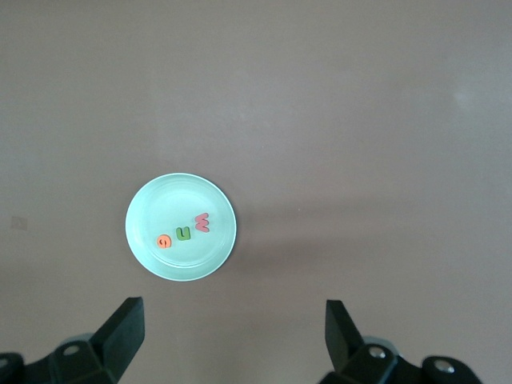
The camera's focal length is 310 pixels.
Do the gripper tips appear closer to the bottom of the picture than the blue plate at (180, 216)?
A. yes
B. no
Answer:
A
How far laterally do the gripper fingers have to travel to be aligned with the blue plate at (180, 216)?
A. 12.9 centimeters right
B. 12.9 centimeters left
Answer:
B
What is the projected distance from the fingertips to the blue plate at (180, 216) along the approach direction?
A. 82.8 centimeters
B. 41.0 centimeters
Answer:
B
